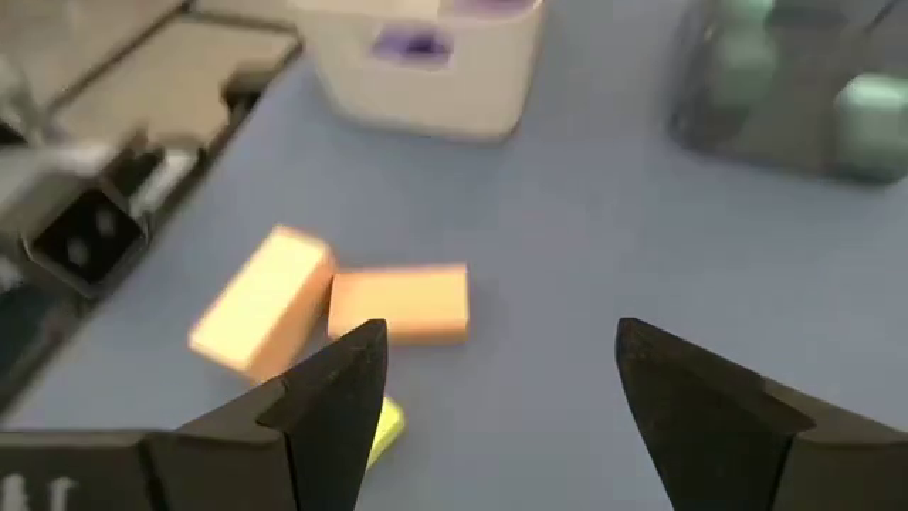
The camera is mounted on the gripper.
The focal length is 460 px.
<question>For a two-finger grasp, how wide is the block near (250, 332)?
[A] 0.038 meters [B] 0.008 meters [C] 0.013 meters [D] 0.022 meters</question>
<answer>A</answer>
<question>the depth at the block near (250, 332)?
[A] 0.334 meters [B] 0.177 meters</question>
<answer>B</answer>
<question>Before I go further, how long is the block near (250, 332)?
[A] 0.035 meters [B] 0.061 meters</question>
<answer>B</answer>
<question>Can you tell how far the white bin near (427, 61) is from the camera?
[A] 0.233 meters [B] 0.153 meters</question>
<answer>A</answer>
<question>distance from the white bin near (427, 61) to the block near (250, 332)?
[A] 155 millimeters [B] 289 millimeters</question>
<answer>A</answer>
